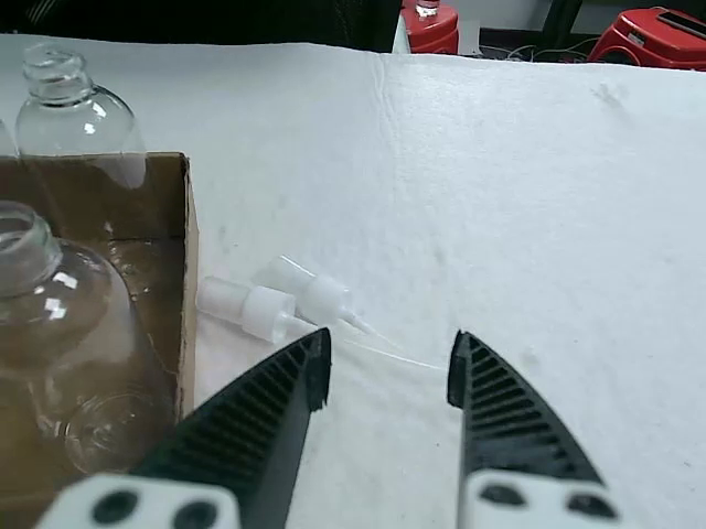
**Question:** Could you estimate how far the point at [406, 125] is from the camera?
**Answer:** 381 millimetres

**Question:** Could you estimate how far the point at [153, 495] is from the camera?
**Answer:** 75 millimetres

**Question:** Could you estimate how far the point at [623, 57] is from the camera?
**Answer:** 1363 millimetres

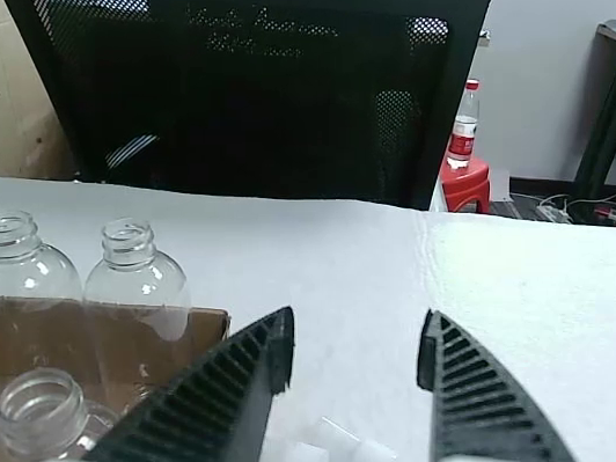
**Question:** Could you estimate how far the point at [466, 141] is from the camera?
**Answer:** 1703 millimetres

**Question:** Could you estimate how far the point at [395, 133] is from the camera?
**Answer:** 596 millimetres

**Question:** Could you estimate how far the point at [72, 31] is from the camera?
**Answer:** 576 millimetres

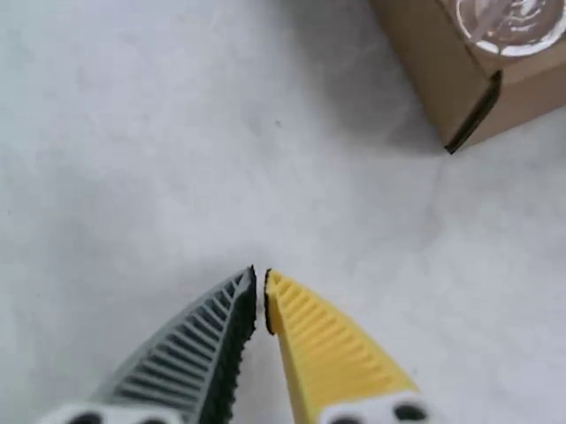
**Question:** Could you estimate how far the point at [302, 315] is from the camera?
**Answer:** 107 millimetres

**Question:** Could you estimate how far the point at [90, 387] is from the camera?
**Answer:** 147 millimetres

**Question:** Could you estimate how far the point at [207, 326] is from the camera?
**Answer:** 99 millimetres

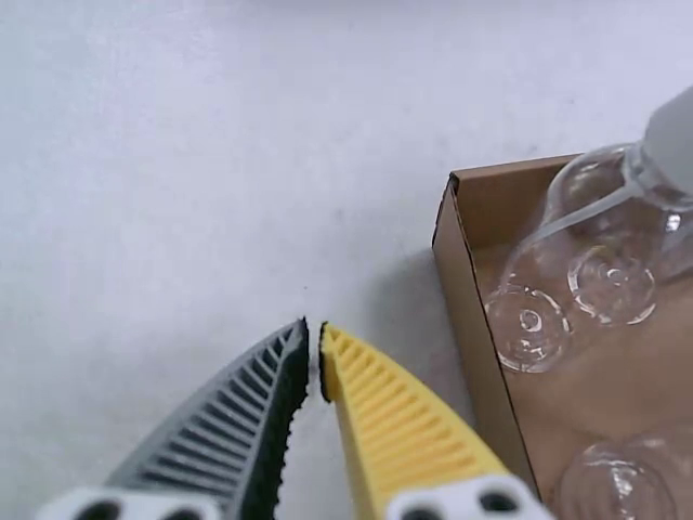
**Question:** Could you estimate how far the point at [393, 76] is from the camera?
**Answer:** 268 millimetres

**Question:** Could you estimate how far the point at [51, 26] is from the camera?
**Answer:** 292 millimetres

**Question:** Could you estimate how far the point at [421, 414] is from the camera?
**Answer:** 97 millimetres

